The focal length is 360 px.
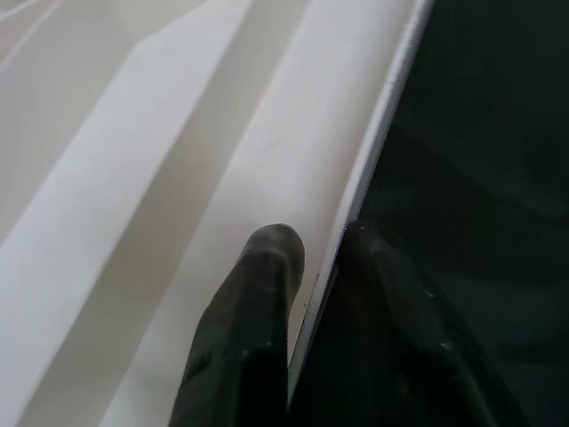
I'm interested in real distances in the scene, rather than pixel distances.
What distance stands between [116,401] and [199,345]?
0.308 ft

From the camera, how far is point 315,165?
160 mm

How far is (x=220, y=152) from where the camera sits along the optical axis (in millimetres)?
170

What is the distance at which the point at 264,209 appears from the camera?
158 mm

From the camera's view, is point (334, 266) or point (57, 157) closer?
point (334, 266)

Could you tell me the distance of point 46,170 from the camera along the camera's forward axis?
0.603 ft

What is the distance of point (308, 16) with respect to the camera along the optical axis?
0.195 m

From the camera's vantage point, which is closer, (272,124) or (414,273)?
(414,273)

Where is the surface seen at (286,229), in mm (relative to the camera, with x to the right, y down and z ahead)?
(0, 4, 89)

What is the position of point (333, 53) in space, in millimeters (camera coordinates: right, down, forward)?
(24, -80, 183)

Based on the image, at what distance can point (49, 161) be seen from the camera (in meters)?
0.184

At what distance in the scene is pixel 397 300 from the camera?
0.063 m

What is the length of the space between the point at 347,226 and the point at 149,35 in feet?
0.581

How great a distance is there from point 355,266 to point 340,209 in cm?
1.9

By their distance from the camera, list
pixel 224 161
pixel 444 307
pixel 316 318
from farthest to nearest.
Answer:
1. pixel 224 161
2. pixel 316 318
3. pixel 444 307

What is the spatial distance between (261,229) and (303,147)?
0.085 metres

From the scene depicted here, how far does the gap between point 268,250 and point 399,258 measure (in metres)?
0.027

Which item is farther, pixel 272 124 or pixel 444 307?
pixel 272 124

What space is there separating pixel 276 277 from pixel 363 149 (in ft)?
0.183

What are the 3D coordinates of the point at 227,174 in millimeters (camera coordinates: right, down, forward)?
(-27, -17, 169)

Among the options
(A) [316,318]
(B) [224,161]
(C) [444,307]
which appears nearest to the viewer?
(C) [444,307]

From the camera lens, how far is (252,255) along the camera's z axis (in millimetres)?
77

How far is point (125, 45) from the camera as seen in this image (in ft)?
0.659
